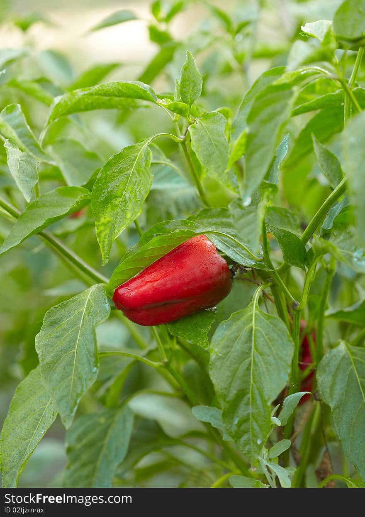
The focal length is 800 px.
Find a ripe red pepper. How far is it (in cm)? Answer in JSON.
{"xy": [175, 285], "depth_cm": 64.8}
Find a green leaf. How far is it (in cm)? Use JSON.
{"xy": [250, 373], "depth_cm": 59.8}
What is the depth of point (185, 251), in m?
0.660
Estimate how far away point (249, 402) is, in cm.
59.2
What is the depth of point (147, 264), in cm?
66.3
